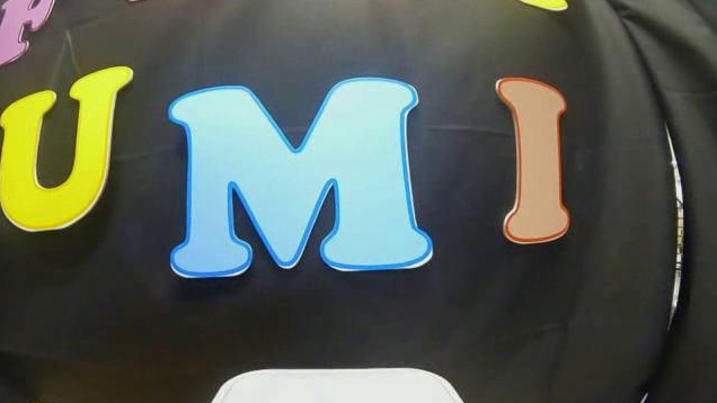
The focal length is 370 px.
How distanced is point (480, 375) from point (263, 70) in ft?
2.10

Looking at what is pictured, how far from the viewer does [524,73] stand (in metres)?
0.52

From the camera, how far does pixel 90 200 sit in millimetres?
414

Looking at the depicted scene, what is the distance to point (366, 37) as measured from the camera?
0.50 meters

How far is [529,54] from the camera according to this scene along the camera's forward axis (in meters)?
0.53

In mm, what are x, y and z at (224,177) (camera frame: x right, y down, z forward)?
(-172, -41, 448)

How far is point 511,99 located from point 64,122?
705 millimetres

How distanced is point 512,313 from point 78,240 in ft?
2.29

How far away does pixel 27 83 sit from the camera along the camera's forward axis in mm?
427

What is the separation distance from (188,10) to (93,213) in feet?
1.38

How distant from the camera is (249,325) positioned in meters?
0.45

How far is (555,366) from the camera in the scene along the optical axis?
534 mm

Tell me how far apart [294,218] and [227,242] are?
9.6 cm

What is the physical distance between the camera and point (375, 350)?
473 mm

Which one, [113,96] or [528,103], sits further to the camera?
[528,103]

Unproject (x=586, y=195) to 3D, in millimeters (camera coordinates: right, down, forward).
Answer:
(399, -36, 536)

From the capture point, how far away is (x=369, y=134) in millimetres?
475

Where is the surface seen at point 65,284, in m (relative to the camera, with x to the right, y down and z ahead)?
(-0.461, 0.126, 0.415)

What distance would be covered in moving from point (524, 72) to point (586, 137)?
16.4cm

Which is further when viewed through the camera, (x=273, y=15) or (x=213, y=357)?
(x=273, y=15)
